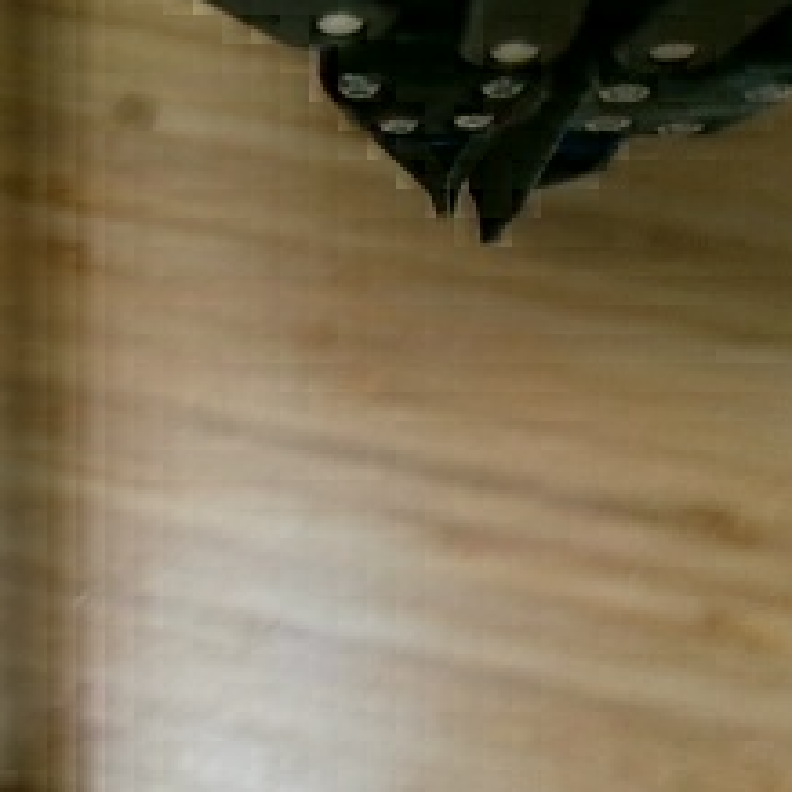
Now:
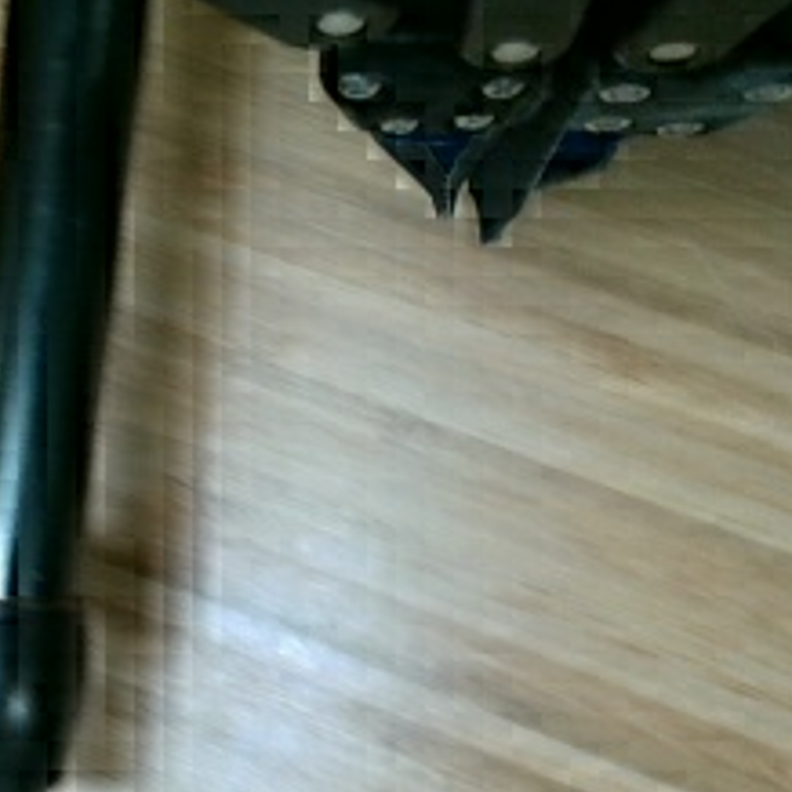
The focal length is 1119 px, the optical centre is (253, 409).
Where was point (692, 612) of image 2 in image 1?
[563, 771]
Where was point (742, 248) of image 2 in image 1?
[551, 418]
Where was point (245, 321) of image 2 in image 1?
[99, 546]
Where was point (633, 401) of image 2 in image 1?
[476, 574]
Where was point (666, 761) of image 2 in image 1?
out of view
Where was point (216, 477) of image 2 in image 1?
[90, 704]
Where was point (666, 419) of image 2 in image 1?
[509, 587]
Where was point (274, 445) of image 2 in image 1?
[143, 664]
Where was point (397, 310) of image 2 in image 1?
[243, 517]
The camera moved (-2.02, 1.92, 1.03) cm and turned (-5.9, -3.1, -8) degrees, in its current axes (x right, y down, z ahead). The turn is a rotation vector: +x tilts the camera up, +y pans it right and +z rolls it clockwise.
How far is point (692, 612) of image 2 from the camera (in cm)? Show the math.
Same point in image 1: (563, 771)
Lens distortion: small
With the camera's turn undone = (563, 771) rotated by (5.9, 3.1, 8) degrees = (574, 695)
Shift in x = 574 - 692 = -118 px
Pixels from centre = 574 - 253 = 321 px
Depth = (focal length · move right - pixels from centre · move ahead) / shift = (1119 · (-2.02) - 321 · 1.03) / (-118) = (-2260.38 - 330.63) / (-118) = -2591.01 / (-118) = 22.0 cm
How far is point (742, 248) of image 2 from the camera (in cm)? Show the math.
Same point in image 1: (551, 418)
Lens distortion: small
With the camera's turn undone = (551, 418) rotated by (5.9, 3.1, 8) degrees = (621, 349)
Shift in x = 621 - 742 = -121 px
Pixels from centre = 621 - 253 = 368 px
Depth = (focal length · move right - pixels from centre · move ahead) / shift = (1119 · (-2.02) - 368 · 1.03) / (-121) = (-2260.38 - 379.04) / (-121) = -2639.42 / (-121) = 21.8 cm
